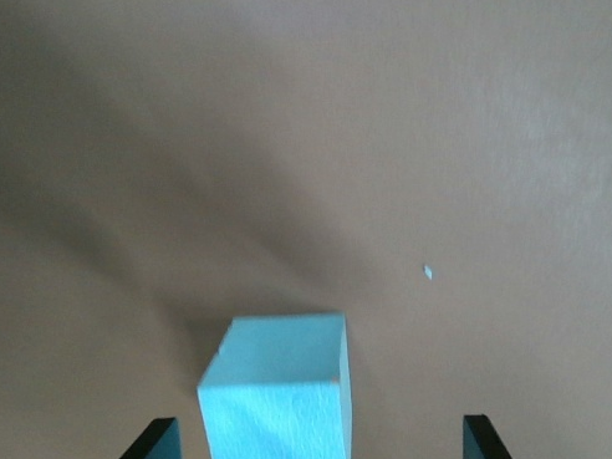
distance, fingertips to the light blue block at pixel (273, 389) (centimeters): 3.1
